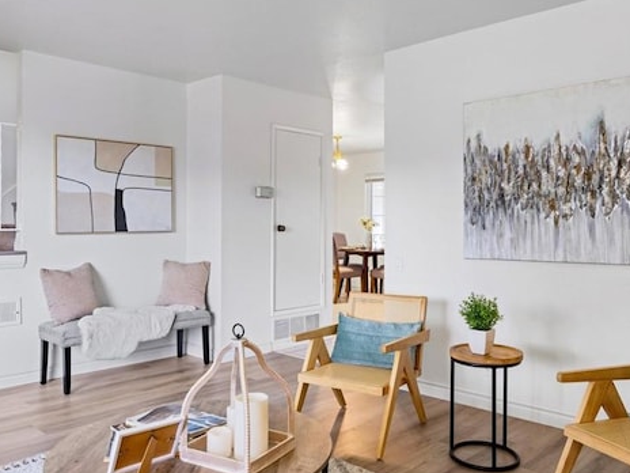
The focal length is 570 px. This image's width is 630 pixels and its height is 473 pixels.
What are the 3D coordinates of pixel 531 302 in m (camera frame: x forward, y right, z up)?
(3.43, 1.31, -0.40)

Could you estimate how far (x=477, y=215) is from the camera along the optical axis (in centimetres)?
363

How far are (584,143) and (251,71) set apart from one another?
2734mm

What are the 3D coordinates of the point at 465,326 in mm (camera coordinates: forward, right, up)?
(3711, 982, -590)

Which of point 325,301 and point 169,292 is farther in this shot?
point 325,301

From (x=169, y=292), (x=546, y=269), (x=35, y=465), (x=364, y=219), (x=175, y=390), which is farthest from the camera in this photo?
(x=364, y=219)

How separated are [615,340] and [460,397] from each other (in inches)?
42.6

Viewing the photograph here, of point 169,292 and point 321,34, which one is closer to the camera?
point 321,34

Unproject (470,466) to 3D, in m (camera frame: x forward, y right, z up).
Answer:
(2.75, 0.75, -1.11)

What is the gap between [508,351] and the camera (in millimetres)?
2969

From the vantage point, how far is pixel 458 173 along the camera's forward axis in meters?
3.75

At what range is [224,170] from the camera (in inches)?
195

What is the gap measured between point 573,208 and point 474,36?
4.31ft

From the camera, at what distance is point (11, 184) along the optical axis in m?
5.02

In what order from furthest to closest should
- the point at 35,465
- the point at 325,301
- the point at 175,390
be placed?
the point at 325,301 → the point at 175,390 → the point at 35,465

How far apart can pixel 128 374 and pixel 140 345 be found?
389mm

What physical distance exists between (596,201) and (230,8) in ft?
7.81

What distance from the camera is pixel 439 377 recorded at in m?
3.88

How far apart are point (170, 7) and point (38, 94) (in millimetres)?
1559

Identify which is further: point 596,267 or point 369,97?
point 369,97

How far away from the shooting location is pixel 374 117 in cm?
679

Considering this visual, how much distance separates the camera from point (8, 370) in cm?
417

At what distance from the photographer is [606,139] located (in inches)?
122
